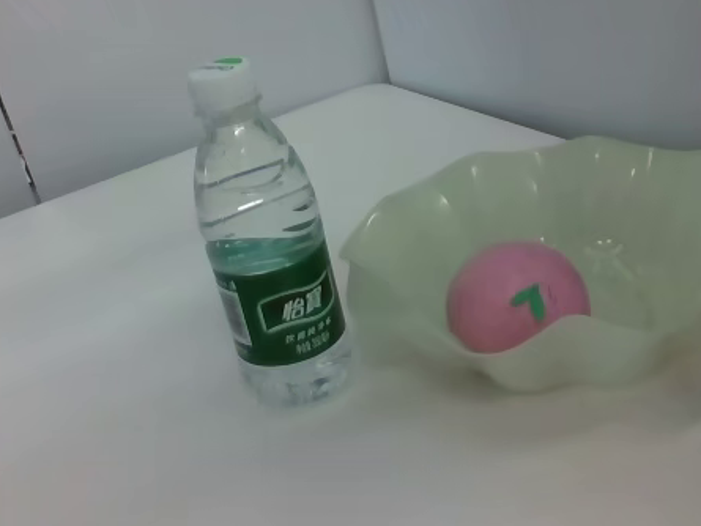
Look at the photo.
### Determine the physical width of the white cap @ (222, 87). Report lengths in centimeters.
2.9

### Determine the physical width of the bottle @ (259, 213). Report lengths in centimeters.
5.6

### What is the true length of the bottle @ (259, 213), not its size in pixels? Report lengths in centimeters.
17.6

